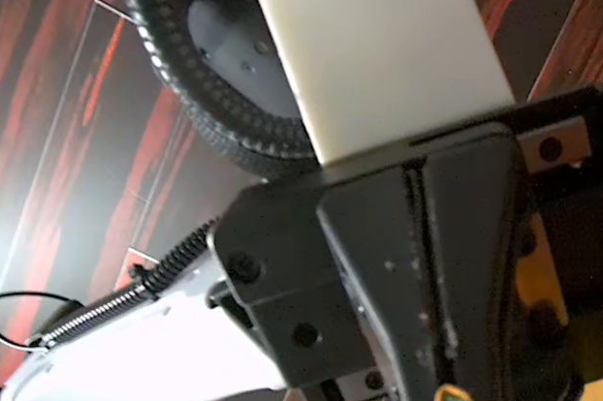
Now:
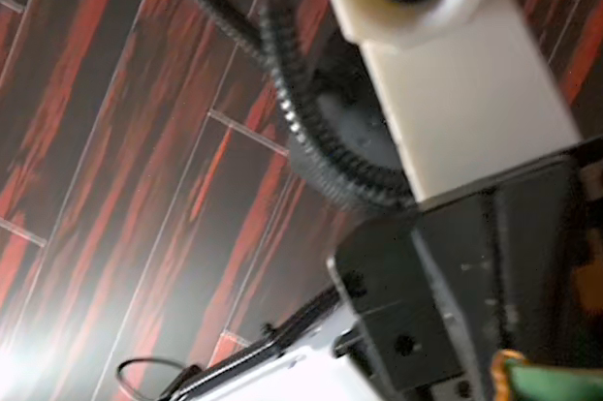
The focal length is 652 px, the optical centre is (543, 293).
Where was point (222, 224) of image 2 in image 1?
[121, 128]
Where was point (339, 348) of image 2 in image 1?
[213, 297]
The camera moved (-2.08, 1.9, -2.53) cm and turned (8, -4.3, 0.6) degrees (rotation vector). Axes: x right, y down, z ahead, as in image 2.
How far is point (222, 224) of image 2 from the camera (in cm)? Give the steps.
In image 1: (121, 128)
Lens distortion: small, but non-square pixels can throw off triangulation
Depth by eye ~ 78.3 cm
